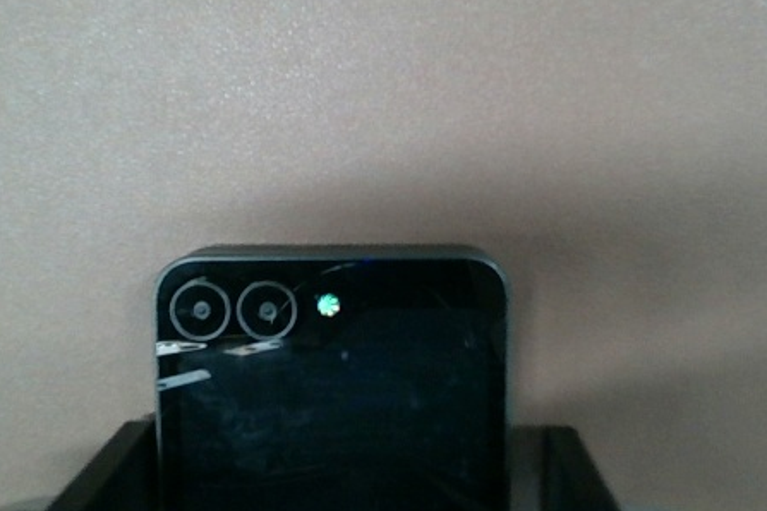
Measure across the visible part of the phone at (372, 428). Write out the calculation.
Actual span ~ 6.9 cm
Edges: (158, 428), (505, 428)
Span in the image = 505 - 158 = 347 px
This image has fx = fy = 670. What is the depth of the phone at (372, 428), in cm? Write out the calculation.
Depth = focal length * actual span / span in the image = 670 * 6.9 / 347 = 13.3 cm
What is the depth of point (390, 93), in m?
0.144
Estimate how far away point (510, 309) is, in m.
0.132
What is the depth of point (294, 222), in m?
0.145
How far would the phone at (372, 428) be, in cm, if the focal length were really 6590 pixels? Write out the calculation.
Depth = focal length * actual span / span in the image = 6590 * 6.9 / 347 = 131.0 cm
